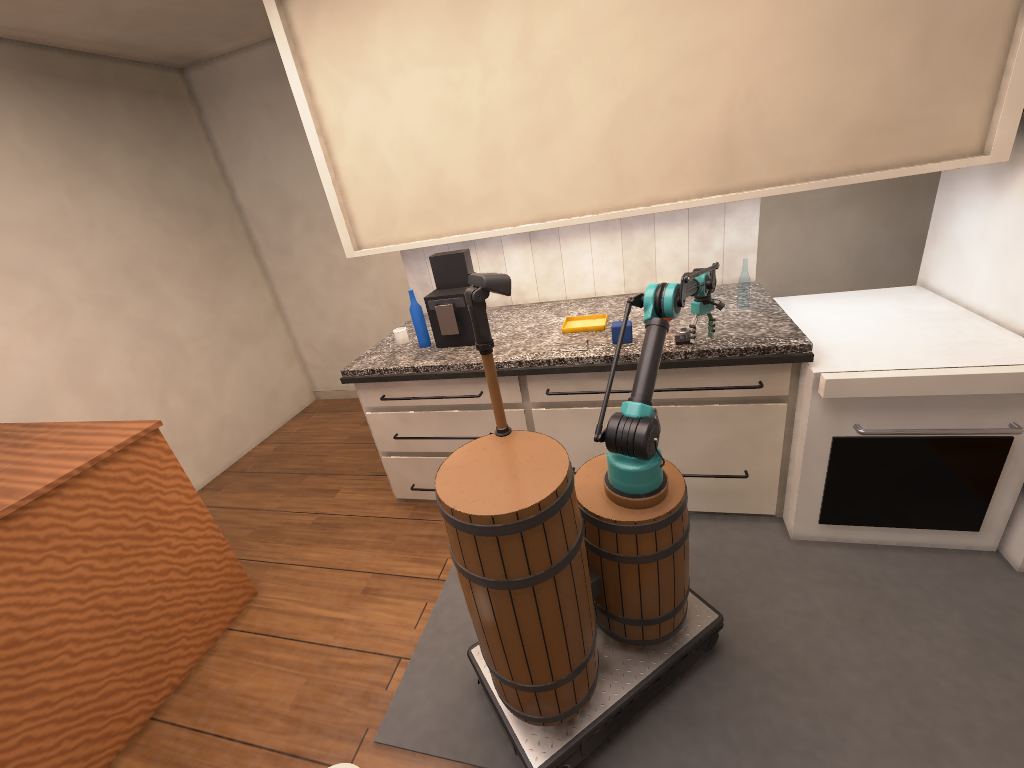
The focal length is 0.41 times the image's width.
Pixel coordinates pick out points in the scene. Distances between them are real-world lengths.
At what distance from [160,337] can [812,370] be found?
3.875 metres

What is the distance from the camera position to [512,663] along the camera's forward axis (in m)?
1.234

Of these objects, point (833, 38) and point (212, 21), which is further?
point (212, 21)

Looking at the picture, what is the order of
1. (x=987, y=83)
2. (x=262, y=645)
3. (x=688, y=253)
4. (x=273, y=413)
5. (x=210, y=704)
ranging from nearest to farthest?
(x=987, y=83) → (x=210, y=704) → (x=262, y=645) → (x=688, y=253) → (x=273, y=413)

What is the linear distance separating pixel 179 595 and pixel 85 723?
456mm

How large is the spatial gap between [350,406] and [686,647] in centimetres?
350.2

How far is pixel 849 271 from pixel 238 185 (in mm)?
4574

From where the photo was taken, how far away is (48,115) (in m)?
2.551

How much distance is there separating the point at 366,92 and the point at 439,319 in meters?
1.095

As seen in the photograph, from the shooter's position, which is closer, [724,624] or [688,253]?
[724,624]

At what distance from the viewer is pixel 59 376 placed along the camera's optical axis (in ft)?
8.374

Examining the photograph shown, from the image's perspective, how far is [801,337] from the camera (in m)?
1.766

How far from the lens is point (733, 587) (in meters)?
1.853

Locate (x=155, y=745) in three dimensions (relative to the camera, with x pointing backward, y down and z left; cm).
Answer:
(-169.1, 138.5, 136.5)

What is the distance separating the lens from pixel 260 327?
3.889 metres

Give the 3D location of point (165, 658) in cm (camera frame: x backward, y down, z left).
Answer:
(-185.3, 115.2, 145.4)

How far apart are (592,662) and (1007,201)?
2.284 m

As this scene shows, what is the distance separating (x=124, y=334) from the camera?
287.7 cm

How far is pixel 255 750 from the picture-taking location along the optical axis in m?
1.614

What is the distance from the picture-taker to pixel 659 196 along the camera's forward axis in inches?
77.09

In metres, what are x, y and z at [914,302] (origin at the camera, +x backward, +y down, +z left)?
(-2.060, -0.380, -1.878)

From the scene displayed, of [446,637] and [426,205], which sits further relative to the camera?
[426,205]

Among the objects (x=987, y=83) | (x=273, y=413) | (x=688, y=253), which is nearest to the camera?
(x=987, y=83)
